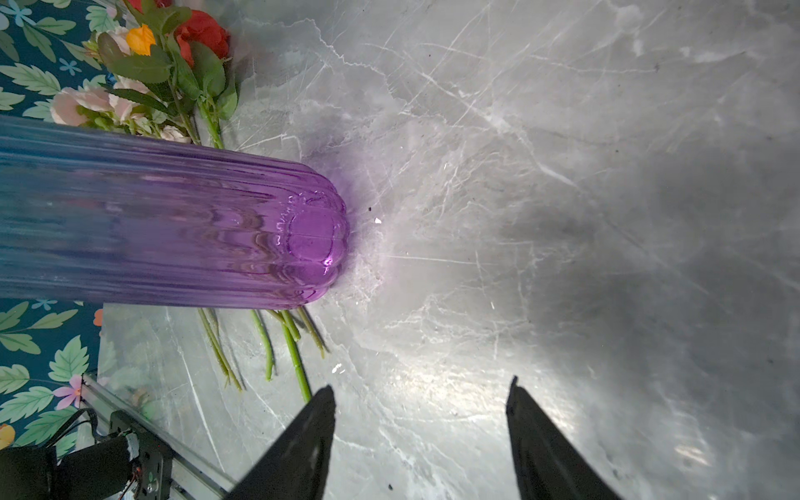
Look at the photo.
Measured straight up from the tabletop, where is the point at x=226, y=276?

7.7 centimetres

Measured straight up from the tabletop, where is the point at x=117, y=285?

11.8 centimetres

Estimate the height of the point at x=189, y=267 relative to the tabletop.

9.4 centimetres

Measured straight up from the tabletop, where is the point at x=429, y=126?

0.0 centimetres

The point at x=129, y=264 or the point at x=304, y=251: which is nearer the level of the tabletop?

The point at x=304, y=251

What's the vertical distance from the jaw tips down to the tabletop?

8.1 centimetres

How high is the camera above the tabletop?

16.5 centimetres

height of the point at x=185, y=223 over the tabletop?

9.9 centimetres

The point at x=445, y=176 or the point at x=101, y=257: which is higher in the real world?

The point at x=101, y=257

